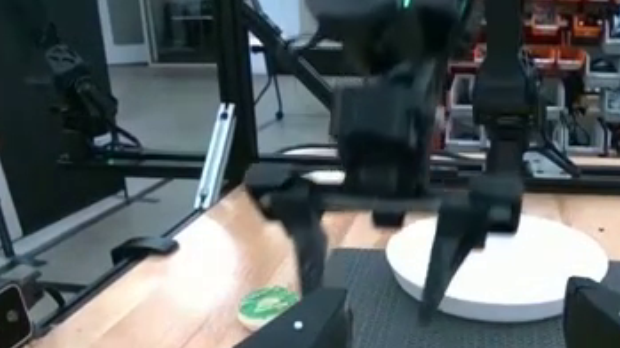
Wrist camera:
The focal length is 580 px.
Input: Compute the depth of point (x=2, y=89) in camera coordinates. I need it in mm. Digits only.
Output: 2480
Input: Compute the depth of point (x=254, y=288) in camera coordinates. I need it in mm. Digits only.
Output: 515
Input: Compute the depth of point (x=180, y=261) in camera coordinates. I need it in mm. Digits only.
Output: 580
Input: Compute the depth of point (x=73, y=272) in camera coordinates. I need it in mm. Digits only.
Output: 2491
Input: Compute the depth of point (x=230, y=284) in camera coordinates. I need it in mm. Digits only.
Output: 527
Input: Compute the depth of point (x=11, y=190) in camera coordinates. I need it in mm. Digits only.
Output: 2540
